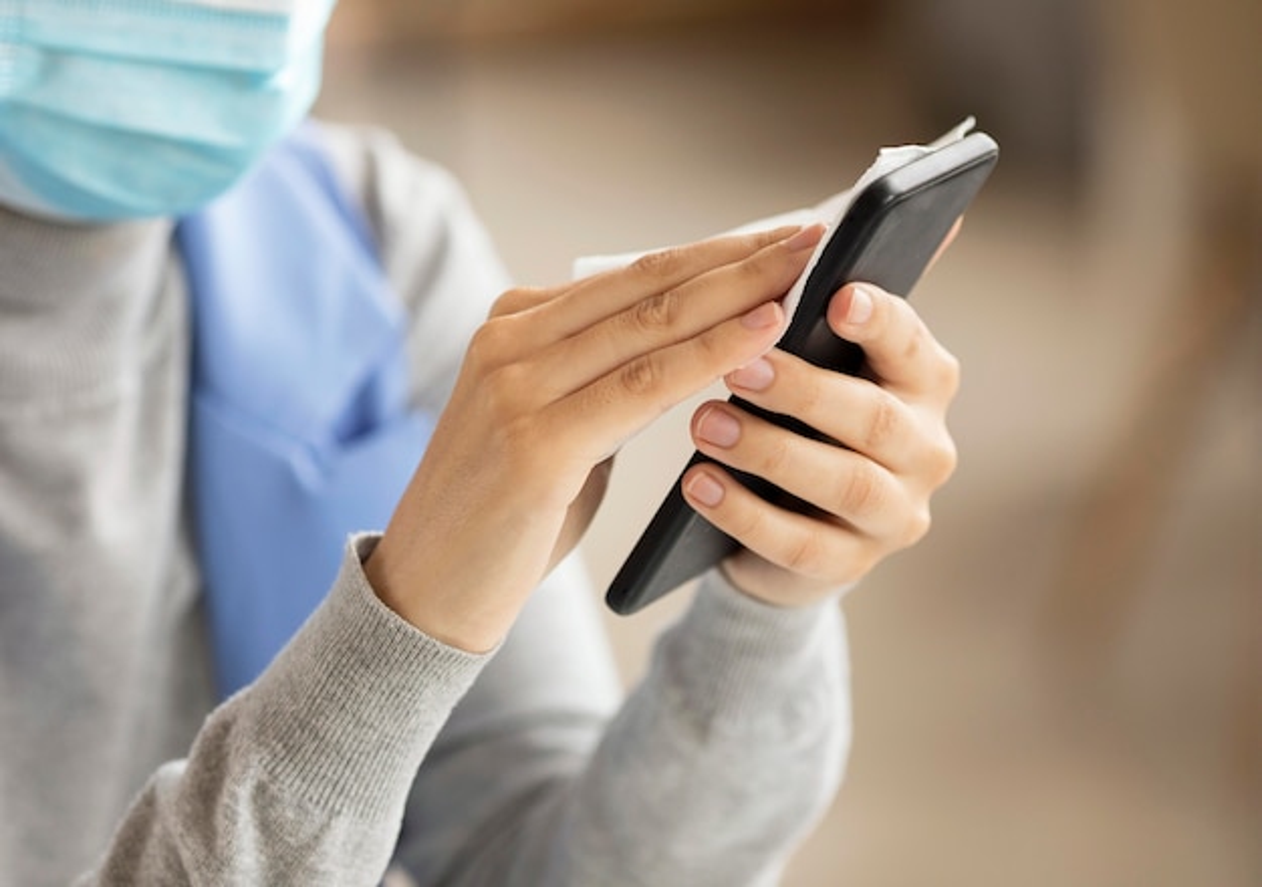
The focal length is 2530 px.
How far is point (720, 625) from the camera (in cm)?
72.7
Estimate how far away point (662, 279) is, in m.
0.607
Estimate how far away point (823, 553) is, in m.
0.658
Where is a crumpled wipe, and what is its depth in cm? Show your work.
Pixel: (803, 214)
Edges: (577, 279), (972, 125)
Span in the image = √((972 - 577)² + (279 - 125)²) = 424 px
Physical span ≈ 10.4 cm
Depth = focal length · physical span / span in the image = 2530 · 10.4 / 424 = 62.1 cm
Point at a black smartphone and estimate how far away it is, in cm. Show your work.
Pixel: (847, 255)
Edges: (625, 613), (972, 134)
Span in the image = √((972 - 625)² + (613 - 134)²) = 591 px
Physical span ≈ 14.5 cm
Depth = focal length · physical span / span in the image = 2530 · 14.5 / 591 = 62.1 cm
